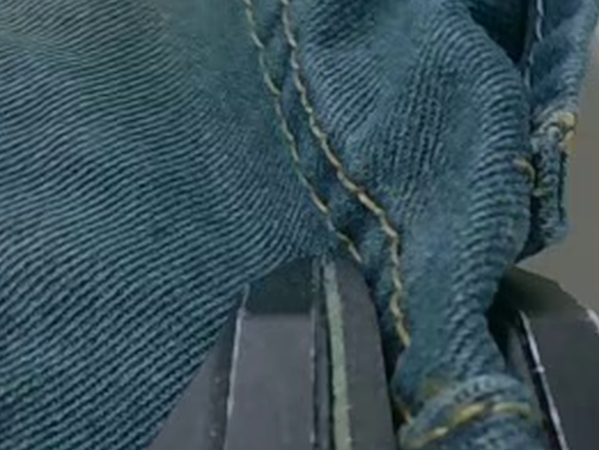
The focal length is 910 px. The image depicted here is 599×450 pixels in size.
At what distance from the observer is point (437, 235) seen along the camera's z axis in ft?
0.276

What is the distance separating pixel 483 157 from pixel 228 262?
33 mm

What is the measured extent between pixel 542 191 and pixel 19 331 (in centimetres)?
5.6

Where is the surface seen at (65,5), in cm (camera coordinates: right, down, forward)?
(-3.2, -3.0, 12.4)

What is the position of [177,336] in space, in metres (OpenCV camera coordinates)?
(-0.013, 0.012, 0.099)

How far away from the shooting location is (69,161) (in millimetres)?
109

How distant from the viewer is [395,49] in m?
0.106

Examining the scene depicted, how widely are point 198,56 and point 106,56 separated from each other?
0.039 ft

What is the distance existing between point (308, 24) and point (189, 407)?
6.1cm

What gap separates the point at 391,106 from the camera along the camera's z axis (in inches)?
3.99

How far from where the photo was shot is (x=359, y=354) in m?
0.072

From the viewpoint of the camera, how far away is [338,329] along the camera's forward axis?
7.6 centimetres

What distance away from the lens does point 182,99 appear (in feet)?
0.385

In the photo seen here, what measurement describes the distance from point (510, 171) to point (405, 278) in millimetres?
14

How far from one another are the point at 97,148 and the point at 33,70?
1.5cm

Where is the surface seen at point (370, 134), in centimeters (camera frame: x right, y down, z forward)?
(0.8, -1.0, 10.2)

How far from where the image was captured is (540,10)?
0.364ft

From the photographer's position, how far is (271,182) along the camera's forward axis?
0.363 ft
